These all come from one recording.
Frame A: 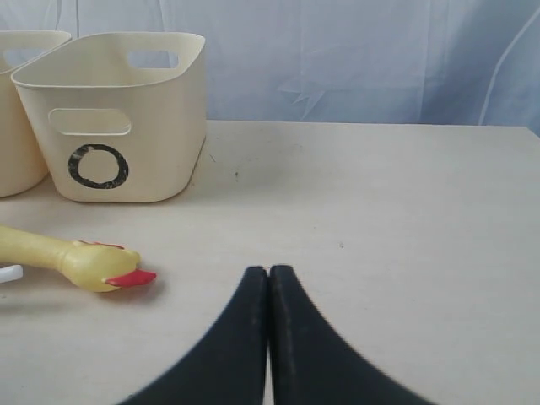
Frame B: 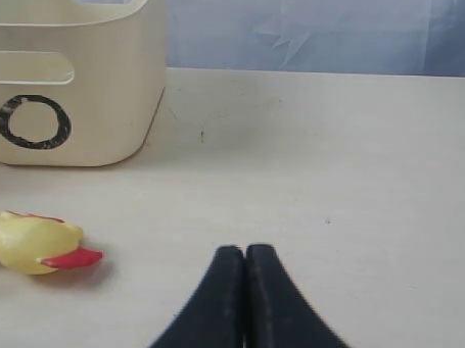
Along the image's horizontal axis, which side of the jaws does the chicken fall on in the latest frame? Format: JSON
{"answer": "left"}
